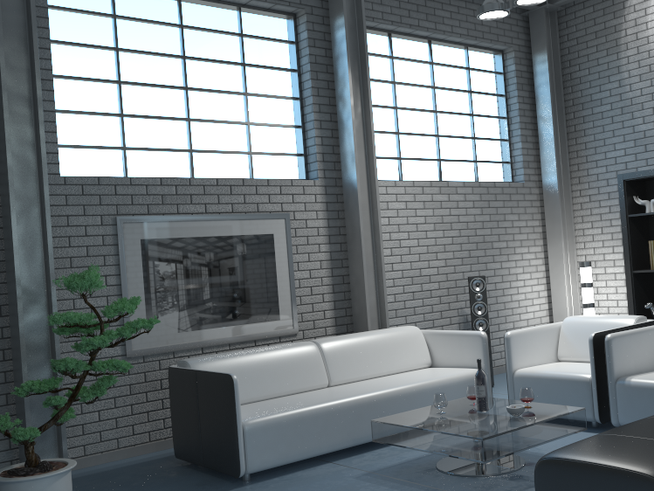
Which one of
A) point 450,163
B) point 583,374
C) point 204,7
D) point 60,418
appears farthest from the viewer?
point 450,163

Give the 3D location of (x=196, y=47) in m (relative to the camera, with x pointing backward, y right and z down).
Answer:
(-6.34, -1.06, -1.60)

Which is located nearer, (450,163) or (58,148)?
(58,148)

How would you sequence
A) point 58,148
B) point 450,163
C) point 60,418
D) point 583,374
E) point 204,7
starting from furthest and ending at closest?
1. point 450,163
2. point 204,7
3. point 58,148
4. point 583,374
5. point 60,418

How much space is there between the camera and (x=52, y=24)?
5.66 meters

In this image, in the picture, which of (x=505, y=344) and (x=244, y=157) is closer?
(x=505, y=344)

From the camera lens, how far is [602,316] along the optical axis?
5.82 metres

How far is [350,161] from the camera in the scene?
6661 millimetres

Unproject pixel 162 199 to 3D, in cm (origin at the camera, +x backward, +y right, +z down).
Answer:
(-586, -122, -34)

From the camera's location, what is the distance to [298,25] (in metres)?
6.88

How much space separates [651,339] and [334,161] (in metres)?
3.05

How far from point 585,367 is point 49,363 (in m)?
3.68

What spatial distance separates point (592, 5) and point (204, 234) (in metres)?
5.03

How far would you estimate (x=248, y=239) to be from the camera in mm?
6253

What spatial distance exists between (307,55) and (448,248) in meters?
2.33

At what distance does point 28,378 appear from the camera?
499cm

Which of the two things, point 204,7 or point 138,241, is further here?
point 204,7

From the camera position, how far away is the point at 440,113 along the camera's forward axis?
26.2 feet

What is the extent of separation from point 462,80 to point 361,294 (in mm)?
2925

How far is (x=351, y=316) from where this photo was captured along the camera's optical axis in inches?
270

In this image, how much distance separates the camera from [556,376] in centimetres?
534

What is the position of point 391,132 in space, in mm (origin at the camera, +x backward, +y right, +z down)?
(-7527, 630, -1100)

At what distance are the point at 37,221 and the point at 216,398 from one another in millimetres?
1668
